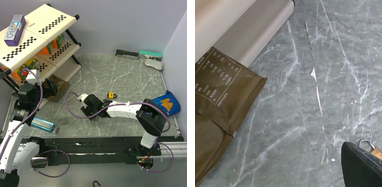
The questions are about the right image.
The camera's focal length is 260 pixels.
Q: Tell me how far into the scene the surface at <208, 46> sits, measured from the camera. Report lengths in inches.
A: 7.7 inches
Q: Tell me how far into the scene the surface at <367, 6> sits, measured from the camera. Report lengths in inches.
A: 25.3 inches
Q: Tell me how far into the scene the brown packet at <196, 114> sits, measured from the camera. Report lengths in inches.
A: 13.1 inches
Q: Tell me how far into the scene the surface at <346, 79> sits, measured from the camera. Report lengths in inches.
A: 20.5 inches
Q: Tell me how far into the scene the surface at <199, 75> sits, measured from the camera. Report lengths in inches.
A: 14.2 inches
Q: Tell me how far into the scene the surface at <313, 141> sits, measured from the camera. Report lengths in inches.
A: 17.1 inches
